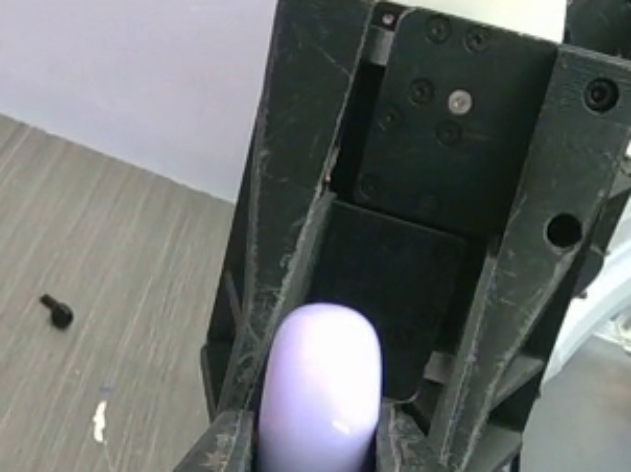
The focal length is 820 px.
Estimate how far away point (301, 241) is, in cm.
18.1
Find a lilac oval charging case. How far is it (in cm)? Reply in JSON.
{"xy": [322, 372], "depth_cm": 13.6}
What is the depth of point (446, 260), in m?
0.210
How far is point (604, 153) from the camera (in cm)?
18.4
